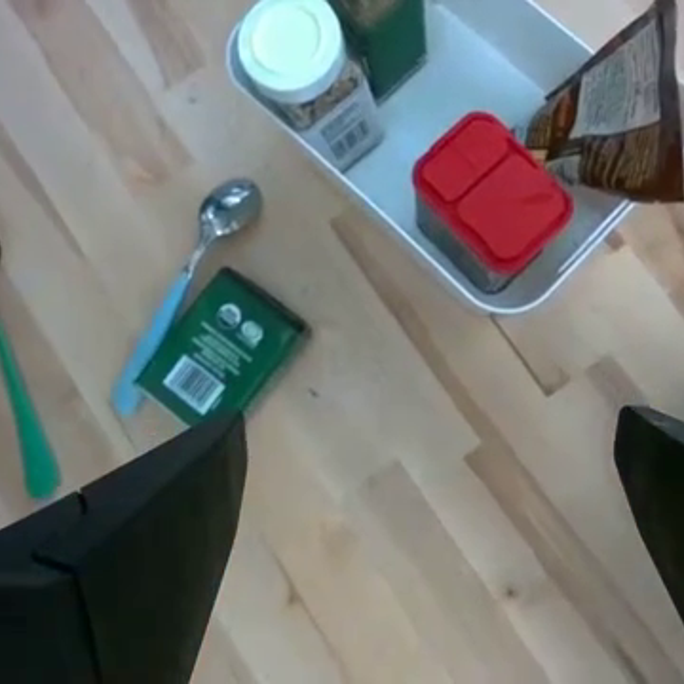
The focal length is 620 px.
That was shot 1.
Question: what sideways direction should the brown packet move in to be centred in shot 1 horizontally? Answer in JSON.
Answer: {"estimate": "left"}

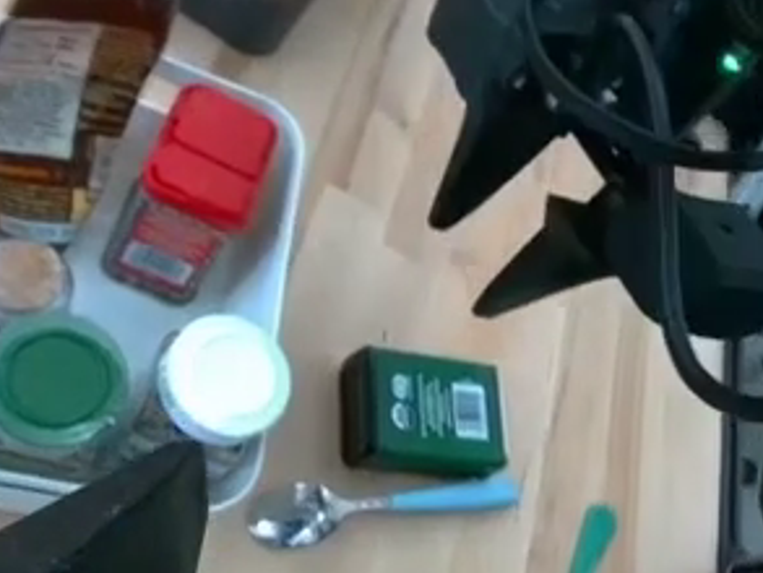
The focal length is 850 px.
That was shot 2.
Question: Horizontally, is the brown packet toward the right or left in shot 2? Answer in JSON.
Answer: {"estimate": "left"}

